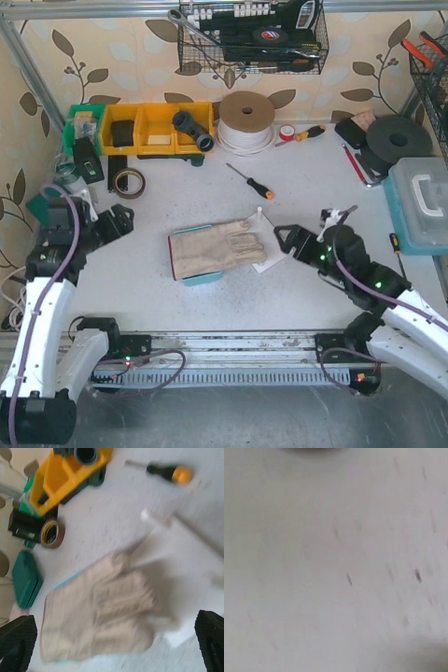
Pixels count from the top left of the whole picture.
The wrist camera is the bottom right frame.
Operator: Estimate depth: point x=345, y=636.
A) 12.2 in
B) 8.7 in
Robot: A
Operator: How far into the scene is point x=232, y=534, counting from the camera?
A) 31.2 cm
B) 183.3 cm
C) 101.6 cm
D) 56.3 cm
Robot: A
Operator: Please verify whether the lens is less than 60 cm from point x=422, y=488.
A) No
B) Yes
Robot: B
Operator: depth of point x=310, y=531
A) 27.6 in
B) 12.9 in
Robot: B
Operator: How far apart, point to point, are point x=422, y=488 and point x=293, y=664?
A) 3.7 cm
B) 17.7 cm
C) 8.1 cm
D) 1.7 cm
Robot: B
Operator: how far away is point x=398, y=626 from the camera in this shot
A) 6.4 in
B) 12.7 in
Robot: B
